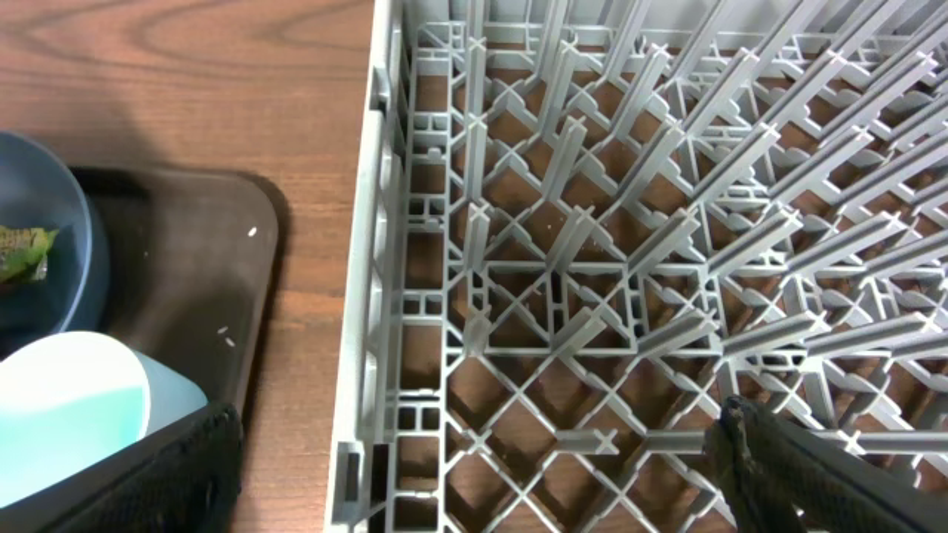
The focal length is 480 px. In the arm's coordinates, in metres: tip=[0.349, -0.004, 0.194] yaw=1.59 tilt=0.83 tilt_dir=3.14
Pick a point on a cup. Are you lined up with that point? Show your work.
Cup: pixel (91, 394)
Where the gripper would land if lowered straight down: (460, 456)
Gap right in the image: about -0.180 m
Gap up in the image: about 0.024 m
Image right, in the arm's axes = (cos(yaw), sin(yaw)) = (cos(1.59), sin(1.59)) = (-0.019, 1.000)
Image up, in the arm's axes = (-sin(yaw), cos(yaw)) = (-1.000, -0.019)
Move = gap right * image right + gap up * image up = -0.180 * (-0.019, 1.000) + 0.024 * (-1.000, -0.019) = (-0.021, -0.180) m
Goal = tip + move = (0.349, -0.004) + (-0.021, -0.180) = (0.328, -0.184) m
Length of the move = sqrt((-0.021)^2 + (-0.180)^2) = 0.181 m
Lined up (within 0.02 m)? 0.181 >= 0.02, so no
